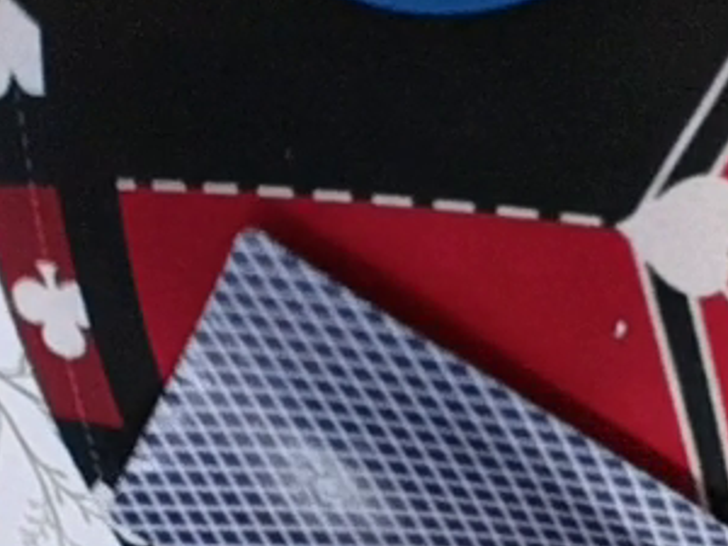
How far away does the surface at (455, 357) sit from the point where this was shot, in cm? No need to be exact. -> ~11 centimetres
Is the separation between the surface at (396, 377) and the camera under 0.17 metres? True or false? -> True
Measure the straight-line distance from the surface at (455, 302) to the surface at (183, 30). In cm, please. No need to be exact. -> ~5 centimetres
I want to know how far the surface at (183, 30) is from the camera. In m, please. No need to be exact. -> ~0.10 metres
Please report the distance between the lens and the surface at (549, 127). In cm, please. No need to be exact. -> ~9 centimetres
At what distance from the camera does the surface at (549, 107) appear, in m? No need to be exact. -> ~0.09 metres
